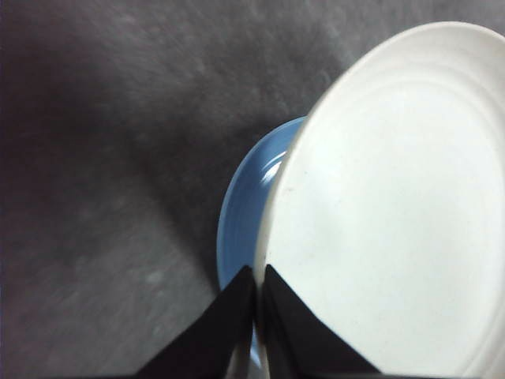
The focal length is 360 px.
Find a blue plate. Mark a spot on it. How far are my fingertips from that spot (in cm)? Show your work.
Where the fingertips would meet: pixel (261, 276), depth ≈ 12.3 cm
Blue plate: pixel (248, 189), depth ≈ 24.5 cm
Forward = object depth − fingertip depth = 24.5 − 12.3 = 12.2 cm
Right of the fingertips ≈ -0.8 cm
Down from the fingertips ≈ -3.0 cm
Straight-line distance = √(forward² + right² + down²) = √(12.2² + (-0.8)² + (-3.0)²) = 12.6 cm
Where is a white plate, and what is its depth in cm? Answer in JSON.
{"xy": [383, 229], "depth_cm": 16.1}
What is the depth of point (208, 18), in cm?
27.2
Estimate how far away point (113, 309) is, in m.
0.211
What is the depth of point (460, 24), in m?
0.148
